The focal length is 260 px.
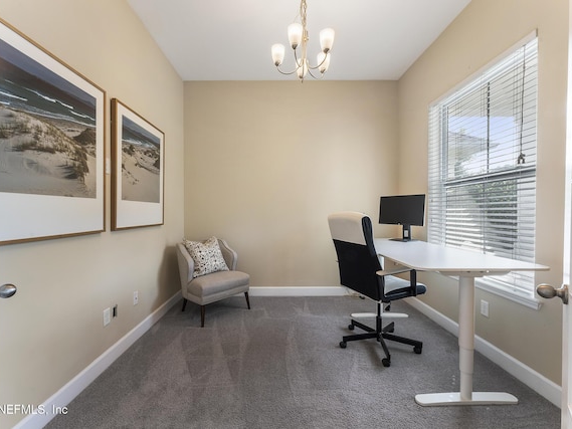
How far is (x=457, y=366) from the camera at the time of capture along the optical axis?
6.28 ft

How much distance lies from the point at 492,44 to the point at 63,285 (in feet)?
11.0

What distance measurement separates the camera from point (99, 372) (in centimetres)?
172

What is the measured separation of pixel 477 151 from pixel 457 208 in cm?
52

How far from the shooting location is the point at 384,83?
344 centimetres

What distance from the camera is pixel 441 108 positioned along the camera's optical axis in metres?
2.71

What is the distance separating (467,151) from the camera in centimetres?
237

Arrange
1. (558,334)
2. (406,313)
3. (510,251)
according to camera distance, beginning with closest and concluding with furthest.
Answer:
(558,334)
(510,251)
(406,313)

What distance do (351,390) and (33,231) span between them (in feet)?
6.55

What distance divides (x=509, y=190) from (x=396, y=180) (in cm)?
156

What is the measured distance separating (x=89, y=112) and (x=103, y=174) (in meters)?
0.41

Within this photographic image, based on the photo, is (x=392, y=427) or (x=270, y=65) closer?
(x=392, y=427)

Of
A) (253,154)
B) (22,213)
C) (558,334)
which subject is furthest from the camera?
(253,154)

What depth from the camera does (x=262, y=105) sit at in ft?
11.0

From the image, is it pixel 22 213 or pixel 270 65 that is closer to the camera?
pixel 22 213

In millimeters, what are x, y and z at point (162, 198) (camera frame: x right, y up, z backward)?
(-1314, 169, -2706)

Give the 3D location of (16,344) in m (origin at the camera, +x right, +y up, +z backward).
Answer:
(-1.28, -0.61, -1.19)

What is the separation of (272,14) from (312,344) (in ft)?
9.32

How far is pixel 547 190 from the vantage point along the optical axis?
5.35 feet

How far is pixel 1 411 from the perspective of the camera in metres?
1.12

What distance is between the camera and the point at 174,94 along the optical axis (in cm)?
304

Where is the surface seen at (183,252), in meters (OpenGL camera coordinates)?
(-1.09, -0.41, -2.71)
